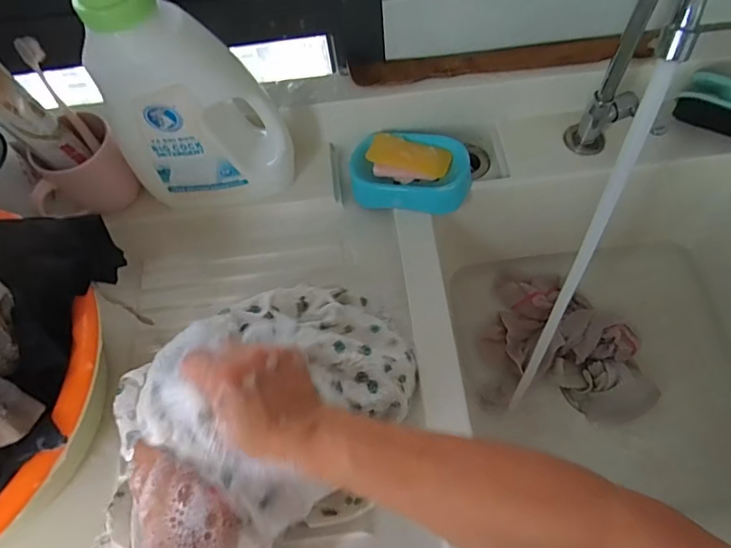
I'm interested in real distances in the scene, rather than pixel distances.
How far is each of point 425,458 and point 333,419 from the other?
7.4cm

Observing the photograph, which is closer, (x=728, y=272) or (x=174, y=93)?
(x=174, y=93)

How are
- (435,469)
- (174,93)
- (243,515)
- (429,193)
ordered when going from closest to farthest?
(435,469), (243,515), (174,93), (429,193)

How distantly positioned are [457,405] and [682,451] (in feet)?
1.389

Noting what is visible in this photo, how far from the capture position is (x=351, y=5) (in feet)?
1.711

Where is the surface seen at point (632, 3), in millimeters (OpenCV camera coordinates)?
(253, -257, 447)

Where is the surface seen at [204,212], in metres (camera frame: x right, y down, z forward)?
(-0.196, -0.075, 0.607)

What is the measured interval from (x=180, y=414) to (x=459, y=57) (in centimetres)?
49.2

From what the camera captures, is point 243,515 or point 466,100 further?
point 466,100

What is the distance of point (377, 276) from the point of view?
560mm

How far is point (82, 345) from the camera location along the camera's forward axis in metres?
0.428

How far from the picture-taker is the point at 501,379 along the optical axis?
2.175 feet

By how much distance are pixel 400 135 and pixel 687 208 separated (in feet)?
1.367

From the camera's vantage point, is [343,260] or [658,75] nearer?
[658,75]

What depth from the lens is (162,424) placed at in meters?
0.344

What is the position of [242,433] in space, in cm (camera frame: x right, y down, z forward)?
(-8.4, 10.9, 33.8)

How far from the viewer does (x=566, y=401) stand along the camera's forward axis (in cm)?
64.9

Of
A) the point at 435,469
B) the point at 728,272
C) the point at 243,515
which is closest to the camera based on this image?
the point at 435,469

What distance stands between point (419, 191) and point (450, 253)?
16.2cm

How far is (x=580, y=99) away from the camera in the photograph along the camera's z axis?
596 millimetres

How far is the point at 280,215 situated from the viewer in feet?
1.971

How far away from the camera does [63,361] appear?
16.33 inches

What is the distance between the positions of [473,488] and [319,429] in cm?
11.3
